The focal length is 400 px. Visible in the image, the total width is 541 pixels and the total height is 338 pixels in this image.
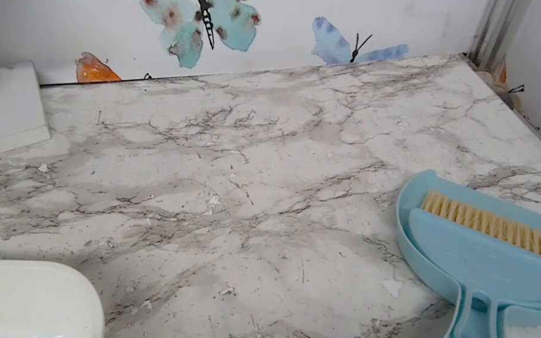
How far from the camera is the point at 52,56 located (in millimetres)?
491

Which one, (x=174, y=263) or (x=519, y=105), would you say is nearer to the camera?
(x=174, y=263)

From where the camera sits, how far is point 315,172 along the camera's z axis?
394 millimetres

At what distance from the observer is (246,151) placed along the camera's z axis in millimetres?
410

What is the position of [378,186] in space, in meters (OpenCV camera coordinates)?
(0.098, 0.017, 0.384)

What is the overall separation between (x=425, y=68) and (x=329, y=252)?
31.5 cm

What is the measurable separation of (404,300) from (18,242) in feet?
1.018

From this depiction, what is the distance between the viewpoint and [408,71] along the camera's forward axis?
1.759 feet

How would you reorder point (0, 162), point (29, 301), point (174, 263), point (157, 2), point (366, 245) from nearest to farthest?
point (29, 301)
point (174, 263)
point (366, 245)
point (0, 162)
point (157, 2)

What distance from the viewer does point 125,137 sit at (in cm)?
41.7

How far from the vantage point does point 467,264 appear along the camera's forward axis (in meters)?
0.300

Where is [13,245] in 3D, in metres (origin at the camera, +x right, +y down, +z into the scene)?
(-0.215, 0.059, 0.311)

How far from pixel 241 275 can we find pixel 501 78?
475 mm

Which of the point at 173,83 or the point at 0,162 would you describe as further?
the point at 173,83

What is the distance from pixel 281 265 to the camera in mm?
314

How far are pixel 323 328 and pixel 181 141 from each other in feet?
0.752

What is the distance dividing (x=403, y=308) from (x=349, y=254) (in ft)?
0.179

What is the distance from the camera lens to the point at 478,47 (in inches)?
23.18

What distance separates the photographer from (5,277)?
0.752 feet

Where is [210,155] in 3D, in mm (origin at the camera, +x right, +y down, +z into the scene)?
(-62, -11, 403)

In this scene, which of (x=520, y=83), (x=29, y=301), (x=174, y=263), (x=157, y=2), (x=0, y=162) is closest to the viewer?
(x=29, y=301)

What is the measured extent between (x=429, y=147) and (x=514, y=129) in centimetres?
10.2
